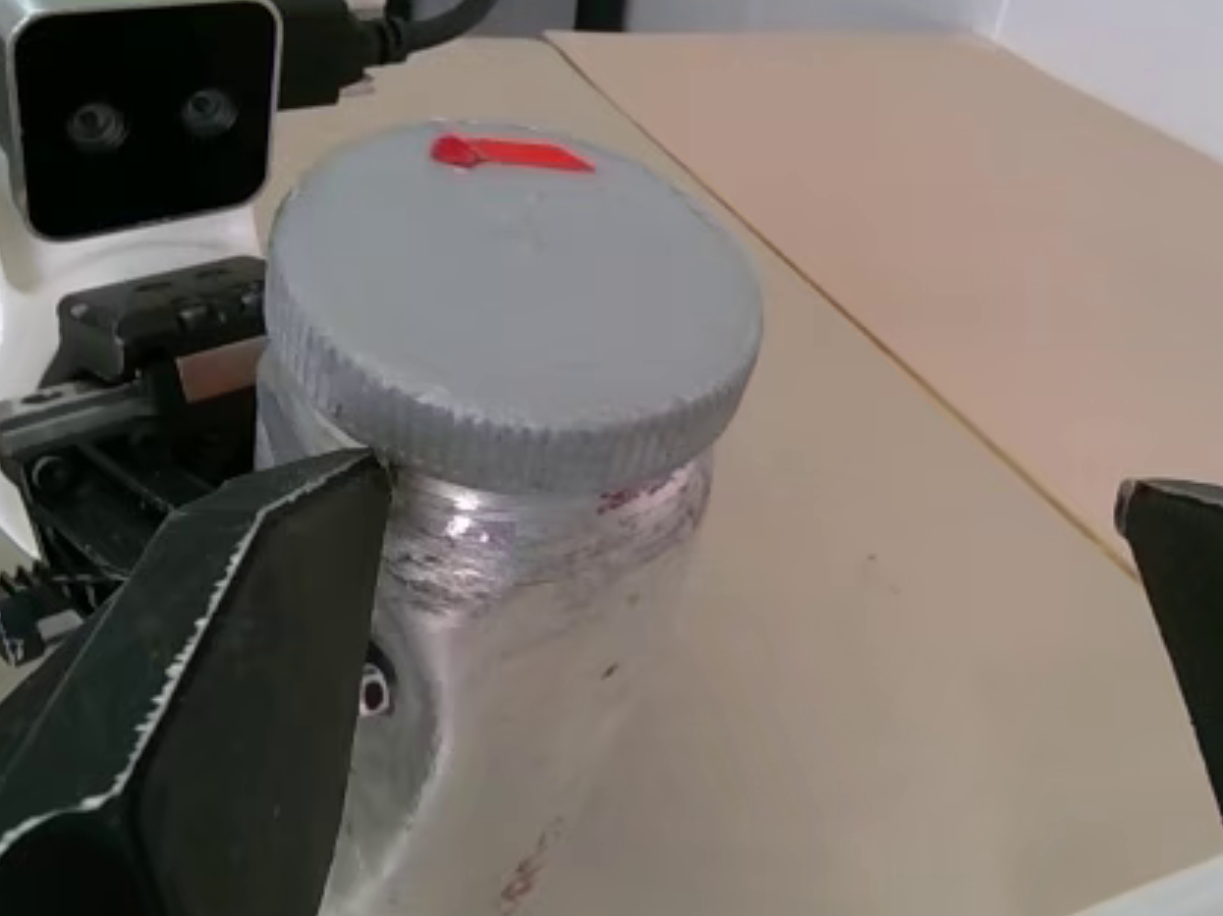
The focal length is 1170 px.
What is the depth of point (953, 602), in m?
0.366
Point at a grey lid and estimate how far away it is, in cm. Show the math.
Pixel: (508, 325)
Opposite edges: (269, 307), (758, 307)
Size in pixels = 758 − 269 = 489 px
Physical size ≈ 5.0 cm
Distance = focal length × physical size / size in pixels = 1170 × 5.0 / 489 = 12.0 cm
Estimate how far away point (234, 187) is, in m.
0.190
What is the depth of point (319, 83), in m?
0.204
